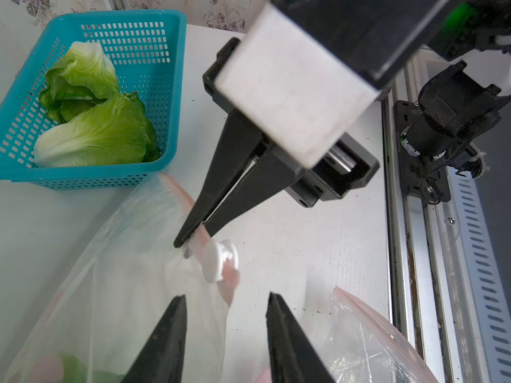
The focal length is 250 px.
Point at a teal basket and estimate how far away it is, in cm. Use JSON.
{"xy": [139, 36], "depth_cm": 51.1}
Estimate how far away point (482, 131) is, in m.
0.343
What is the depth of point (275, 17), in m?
0.065
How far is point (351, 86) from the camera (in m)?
0.062
